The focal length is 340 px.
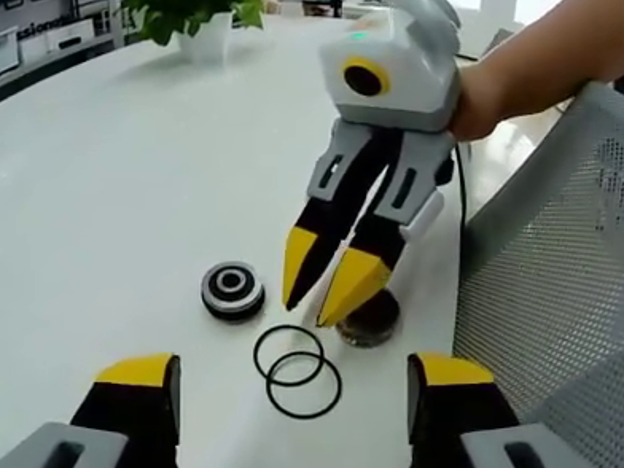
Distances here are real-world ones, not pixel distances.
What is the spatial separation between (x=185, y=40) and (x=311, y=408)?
82.8 cm

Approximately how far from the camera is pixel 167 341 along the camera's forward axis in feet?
0.68

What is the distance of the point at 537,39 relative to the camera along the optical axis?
193mm

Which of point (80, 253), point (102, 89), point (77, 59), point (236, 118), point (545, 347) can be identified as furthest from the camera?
point (77, 59)

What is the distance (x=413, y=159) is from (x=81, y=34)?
2695mm

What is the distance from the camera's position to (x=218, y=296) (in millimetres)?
214

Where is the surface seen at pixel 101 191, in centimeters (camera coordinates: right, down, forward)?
(-23.6, -4.3, 32.5)

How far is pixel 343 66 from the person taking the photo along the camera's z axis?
16.7 centimetres

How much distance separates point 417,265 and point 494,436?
215 mm

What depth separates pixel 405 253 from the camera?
27.8 centimetres

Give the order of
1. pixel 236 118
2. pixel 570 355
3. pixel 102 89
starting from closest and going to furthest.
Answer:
pixel 570 355 → pixel 236 118 → pixel 102 89

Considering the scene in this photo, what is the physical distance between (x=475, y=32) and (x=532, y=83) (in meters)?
5.03

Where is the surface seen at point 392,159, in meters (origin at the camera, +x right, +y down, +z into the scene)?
(0.051, -0.047, 0.208)

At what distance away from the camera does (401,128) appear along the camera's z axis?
0.646 ft

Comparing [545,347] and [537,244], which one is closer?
[545,347]

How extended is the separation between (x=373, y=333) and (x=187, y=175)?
263mm

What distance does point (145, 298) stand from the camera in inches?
9.04

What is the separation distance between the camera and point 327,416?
6.97 inches

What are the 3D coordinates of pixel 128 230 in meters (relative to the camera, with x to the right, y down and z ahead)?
(-0.170, -0.001, 0.283)

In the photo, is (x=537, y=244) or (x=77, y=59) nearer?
(x=537, y=244)

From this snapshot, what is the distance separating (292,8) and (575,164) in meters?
3.50

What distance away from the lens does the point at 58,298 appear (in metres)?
0.22

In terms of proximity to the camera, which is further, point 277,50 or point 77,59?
point 77,59
